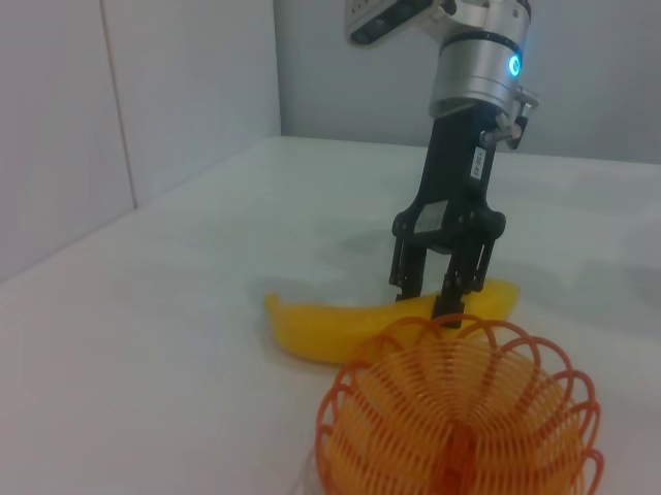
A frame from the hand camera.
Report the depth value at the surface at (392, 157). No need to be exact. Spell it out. eighty-six centimetres
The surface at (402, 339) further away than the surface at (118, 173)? no
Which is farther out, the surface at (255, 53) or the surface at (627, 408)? the surface at (255, 53)
